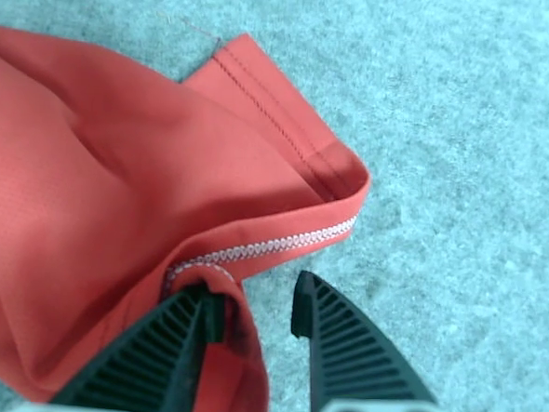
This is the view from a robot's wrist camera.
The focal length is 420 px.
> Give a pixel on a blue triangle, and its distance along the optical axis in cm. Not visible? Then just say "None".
None
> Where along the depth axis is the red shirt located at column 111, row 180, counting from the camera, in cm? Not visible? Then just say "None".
Roughly 14.6 cm.
